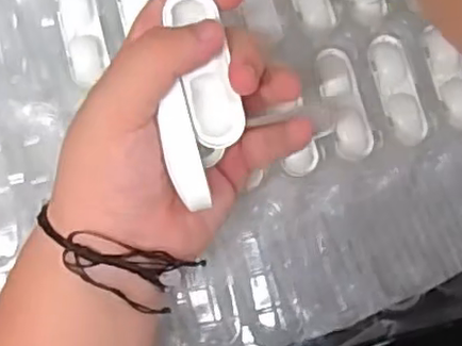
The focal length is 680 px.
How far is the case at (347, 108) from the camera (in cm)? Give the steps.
Edge pixels: (328, 48), (360, 159)
Real size: about 6.3 cm
Size in pixels = sqrt((360 - 328)^2 + (159 - 48)^2) = 116 px
Depth = focal length * real size / size in pixels = 680 * 6.3 / 116 = 36.9 cm
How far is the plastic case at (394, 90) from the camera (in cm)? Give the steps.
Edge pixels: (381, 35), (414, 145)
Real size: about 6.3 cm
Size in pixels = sqrt((414 - 381)^2 + (145 - 35)^2) = 115 px
Depth = focal length * real size / size in pixels = 680 * 6.3 / 115 = 37.3 cm
